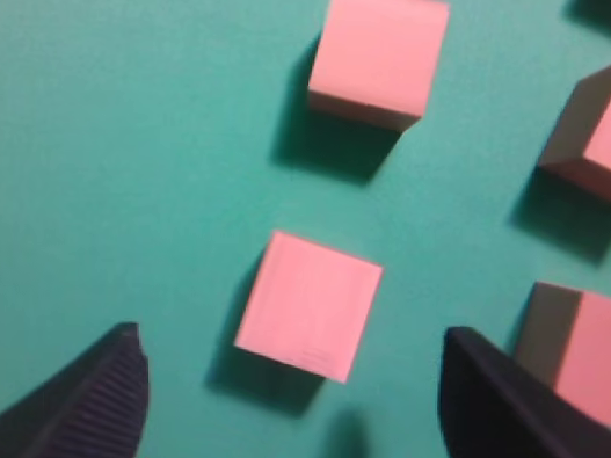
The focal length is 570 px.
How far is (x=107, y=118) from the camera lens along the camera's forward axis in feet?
0.563

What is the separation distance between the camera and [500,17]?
171 millimetres

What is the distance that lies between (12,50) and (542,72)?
160 millimetres

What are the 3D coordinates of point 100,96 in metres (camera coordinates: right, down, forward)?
(-0.063, -0.040, 0.171)

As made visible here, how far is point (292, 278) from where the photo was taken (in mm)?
153

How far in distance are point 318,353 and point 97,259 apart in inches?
2.89

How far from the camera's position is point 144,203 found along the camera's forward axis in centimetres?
17.3

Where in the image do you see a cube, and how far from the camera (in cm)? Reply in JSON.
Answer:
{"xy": [608, 360], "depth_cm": 14.7}

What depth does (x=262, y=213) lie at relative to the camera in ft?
0.569

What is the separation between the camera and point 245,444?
0.178 m

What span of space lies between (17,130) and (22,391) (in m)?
0.078

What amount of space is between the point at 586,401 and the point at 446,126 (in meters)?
0.083

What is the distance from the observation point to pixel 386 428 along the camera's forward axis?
9.1cm

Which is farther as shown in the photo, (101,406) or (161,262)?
(161,262)

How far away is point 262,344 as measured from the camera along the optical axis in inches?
5.98

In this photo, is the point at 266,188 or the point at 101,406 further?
the point at 266,188

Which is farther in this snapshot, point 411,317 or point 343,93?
point 411,317

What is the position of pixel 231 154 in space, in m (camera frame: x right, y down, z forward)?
(-0.023, -0.023, 0.173)
